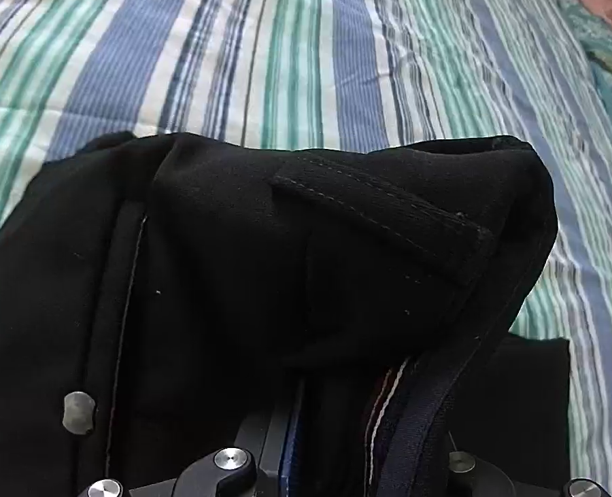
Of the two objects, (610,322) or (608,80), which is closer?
(610,322)

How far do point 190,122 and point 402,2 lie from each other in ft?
1.381

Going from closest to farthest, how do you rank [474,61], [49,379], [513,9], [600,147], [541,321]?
1. [49,379]
2. [541,321]
3. [474,61]
4. [600,147]
5. [513,9]

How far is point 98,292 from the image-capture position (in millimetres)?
153

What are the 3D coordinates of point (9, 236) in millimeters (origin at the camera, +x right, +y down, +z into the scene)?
(-137, -8, 158)

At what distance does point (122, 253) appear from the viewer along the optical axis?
6.28 inches

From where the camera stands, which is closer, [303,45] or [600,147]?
[303,45]

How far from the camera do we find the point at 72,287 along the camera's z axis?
0.496 feet

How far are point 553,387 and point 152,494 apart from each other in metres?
0.342

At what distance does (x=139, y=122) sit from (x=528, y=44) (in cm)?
78.9

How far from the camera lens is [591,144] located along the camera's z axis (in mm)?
637

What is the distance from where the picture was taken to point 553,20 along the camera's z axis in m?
0.860

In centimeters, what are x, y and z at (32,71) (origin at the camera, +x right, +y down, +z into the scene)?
(-20.5, -13.3, 24.3)

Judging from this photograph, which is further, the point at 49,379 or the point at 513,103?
the point at 513,103

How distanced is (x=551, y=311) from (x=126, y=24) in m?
0.480

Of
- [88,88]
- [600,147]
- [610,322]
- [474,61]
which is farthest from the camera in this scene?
[600,147]

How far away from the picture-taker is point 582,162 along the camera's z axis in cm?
58.3

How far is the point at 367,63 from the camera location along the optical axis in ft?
1.327

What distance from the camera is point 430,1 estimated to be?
22.65 inches

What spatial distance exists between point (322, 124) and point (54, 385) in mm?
276

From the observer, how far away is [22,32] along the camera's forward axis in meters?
0.250

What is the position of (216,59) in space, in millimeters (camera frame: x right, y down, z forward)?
(-76, -155, 315)

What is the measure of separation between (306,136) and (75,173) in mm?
189
